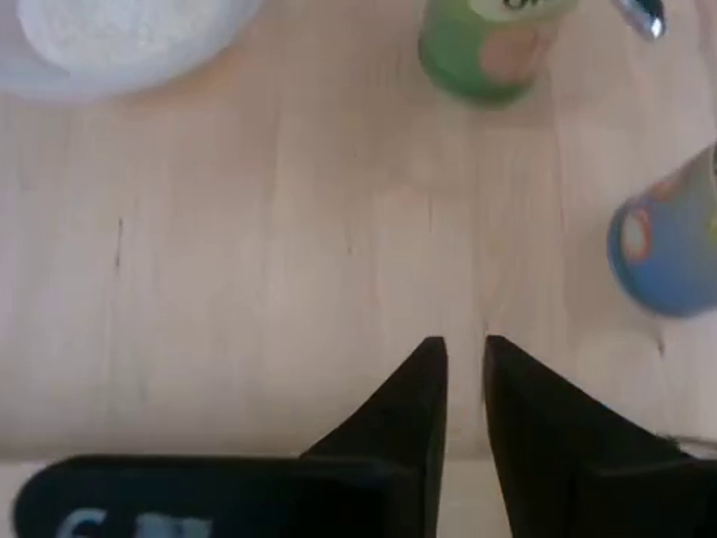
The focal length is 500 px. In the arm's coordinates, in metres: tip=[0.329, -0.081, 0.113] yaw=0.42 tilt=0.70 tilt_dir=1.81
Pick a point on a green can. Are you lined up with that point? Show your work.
Green can: pixel (496, 43)
Going straight down, the gripper lands at: (402, 397)
Offset right in the image ≈ 0.033 m
Offset up in the image ≈ 0.144 m
Image right, in the arm's axes = (cos(yaw), sin(yaw)) = (cos(0.42), sin(0.42)) = (0.913, 0.408)
Image up, in the arm's axes = (-sin(yaw), cos(yaw)) = (-0.408, 0.913)
Move = offset right * image right + offset up * image up = 0.033 * (0.913, 0.408) + 0.144 * (-0.408, 0.913) = (-0.029, 0.145) m
Goal = tip + move = (0.329, -0.081) + (-0.029, 0.145) = (0.300, 0.064) m
Length of the move = sqrt((-0.029)^2 + 0.145^2) = 0.148 m
Lined up (within 0.02 m)? 0.148 >= 0.02, so no
